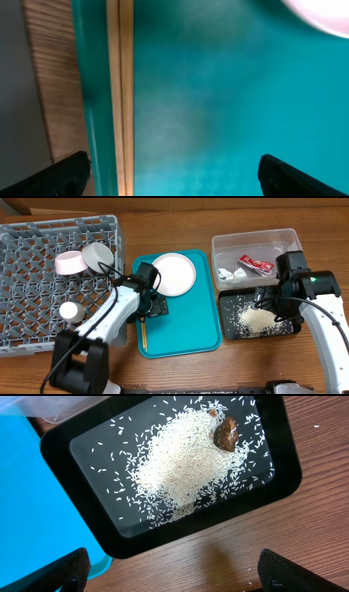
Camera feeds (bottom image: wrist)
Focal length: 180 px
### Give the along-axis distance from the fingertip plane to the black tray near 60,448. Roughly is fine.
6 inches

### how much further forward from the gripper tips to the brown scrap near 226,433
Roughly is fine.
6 inches

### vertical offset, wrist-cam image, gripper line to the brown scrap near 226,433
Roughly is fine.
up 2 inches

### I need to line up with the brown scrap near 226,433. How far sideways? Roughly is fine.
right 2 inches

